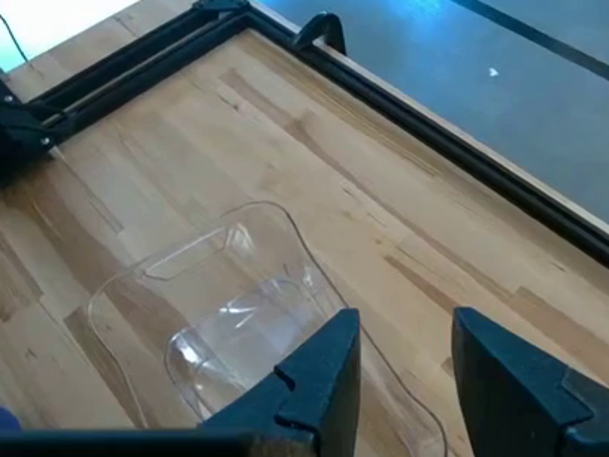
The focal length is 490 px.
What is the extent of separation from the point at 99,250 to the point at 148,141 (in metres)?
0.154

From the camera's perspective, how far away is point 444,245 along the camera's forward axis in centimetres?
47.6

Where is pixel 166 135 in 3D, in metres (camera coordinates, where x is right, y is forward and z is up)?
(-0.167, 0.624, 0.114)

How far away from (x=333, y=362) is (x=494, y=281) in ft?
1.349

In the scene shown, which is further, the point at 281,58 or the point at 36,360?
the point at 281,58

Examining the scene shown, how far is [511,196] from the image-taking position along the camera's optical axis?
48.6cm

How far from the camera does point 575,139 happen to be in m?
1.557

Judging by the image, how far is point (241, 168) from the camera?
0.575m

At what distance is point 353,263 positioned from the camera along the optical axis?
48.3 cm

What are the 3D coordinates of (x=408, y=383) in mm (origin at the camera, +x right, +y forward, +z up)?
(91, 410, -135)

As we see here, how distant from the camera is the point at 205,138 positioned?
61.1cm

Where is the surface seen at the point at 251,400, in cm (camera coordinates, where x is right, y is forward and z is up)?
(-0.7, 6.5, -2.3)

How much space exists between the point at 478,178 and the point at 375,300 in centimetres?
18.1

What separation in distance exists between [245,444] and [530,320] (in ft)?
1.460

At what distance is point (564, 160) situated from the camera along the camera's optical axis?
151.9 cm

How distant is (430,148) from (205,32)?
1.207ft

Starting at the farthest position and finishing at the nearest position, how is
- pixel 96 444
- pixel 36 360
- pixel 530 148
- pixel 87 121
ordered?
1. pixel 530 148
2. pixel 87 121
3. pixel 36 360
4. pixel 96 444

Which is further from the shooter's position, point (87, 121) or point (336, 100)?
point (87, 121)

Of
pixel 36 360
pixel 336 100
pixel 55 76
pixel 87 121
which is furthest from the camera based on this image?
pixel 55 76

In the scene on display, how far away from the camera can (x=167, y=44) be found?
2.320ft

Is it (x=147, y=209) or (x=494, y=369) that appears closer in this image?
(x=494, y=369)

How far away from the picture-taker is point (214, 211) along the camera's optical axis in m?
0.547

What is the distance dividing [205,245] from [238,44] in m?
0.327
